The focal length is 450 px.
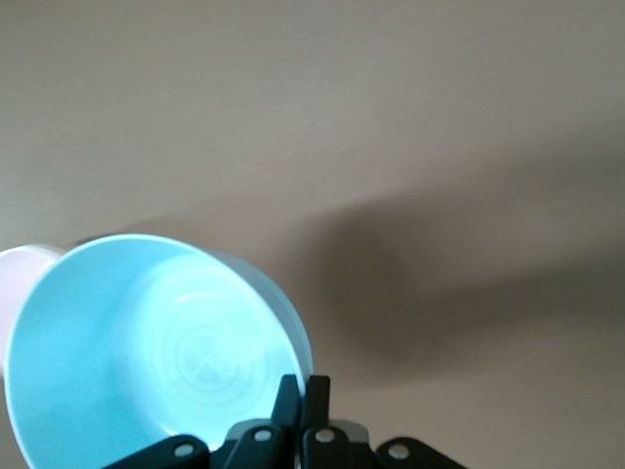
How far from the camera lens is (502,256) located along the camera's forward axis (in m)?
0.25

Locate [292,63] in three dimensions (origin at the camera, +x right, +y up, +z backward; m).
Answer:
(-0.012, 0.103, -0.271)

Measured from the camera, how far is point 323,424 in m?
0.12

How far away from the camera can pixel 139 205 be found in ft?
1.08

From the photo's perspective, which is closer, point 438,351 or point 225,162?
point 438,351

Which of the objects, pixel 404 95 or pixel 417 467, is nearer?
pixel 417 467

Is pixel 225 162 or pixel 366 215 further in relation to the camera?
pixel 225 162

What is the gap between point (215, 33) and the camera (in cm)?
28.3

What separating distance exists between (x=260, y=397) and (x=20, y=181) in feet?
0.94

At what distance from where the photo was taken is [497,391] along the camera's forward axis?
0.27 m

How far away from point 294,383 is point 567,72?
0.21 metres

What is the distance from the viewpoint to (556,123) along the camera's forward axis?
232 mm

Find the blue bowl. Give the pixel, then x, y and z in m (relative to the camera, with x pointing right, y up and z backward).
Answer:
(149, 353), at (-0.072, -0.053, -0.203)

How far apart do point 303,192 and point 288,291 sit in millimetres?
68

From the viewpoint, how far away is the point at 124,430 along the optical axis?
0.20m

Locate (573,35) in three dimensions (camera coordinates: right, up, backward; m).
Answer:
(0.133, 0.102, -0.221)

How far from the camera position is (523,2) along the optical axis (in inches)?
8.88

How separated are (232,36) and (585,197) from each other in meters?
0.23
